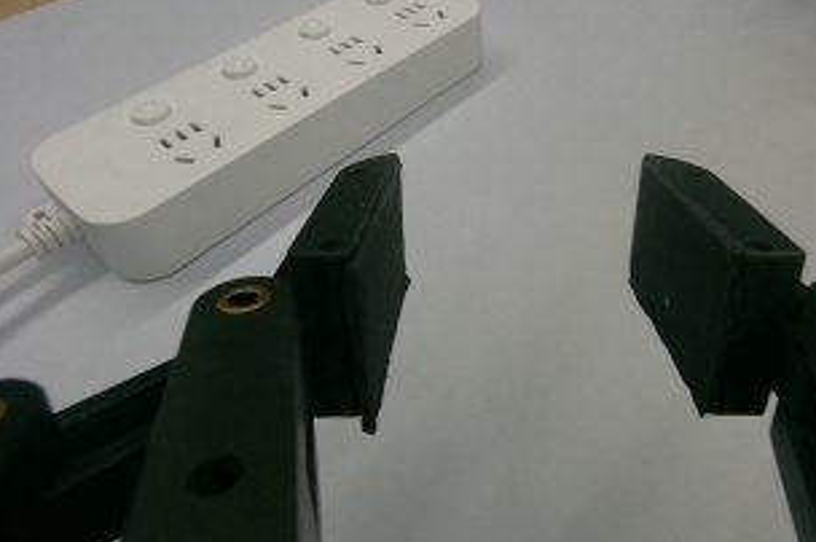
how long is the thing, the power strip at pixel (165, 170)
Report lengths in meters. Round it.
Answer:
0.19 meters
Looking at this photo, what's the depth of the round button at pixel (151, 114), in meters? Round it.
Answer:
0.23 meters
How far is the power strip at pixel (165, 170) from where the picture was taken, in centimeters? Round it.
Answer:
21 centimeters
